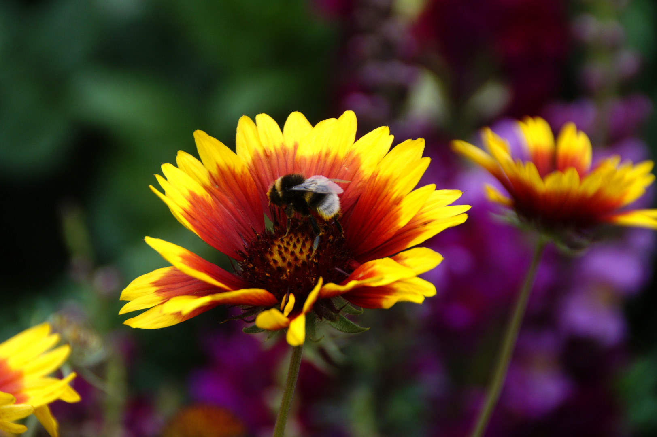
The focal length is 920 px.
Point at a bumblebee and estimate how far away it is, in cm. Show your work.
Position in the image: (307, 198)
Opposite edges: (269, 187), (339, 207)
Size in the image = √((339 - 269)² + (207 - 187)²) = 73 px
Physical size ≈ 1.6 cm
Depth = focal length × physical size / size in the image = 920 × 1.6 / 73 = 20.2 cm
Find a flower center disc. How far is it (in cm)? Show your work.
Position in the image: (295, 259)
Opposite edges: (240, 266), (347, 253)
Size in the image = √((347 - 240)² + (266 - 253)²) = 108 px
Physical size ≈ 2.3 cm
Depth = focal length × physical size / size in the image = 920 × 2.3 / 108 = 19.6 cm
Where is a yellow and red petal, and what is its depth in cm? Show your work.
Position in the image: (387, 199)
Opposite edges: (353, 254), (424, 143)
Size in the image = √((424 - 353)² + (254 - 143)²) = 132 px
Physical size ≈ 2.7 cm
Depth = focal length × physical size / size in the image = 920 × 2.7 / 132 = 18.8 cm
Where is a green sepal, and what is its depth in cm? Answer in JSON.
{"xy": [346, 326], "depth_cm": 17.0}
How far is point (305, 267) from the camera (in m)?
0.194
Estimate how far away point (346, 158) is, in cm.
19.6
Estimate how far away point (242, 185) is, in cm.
19.5
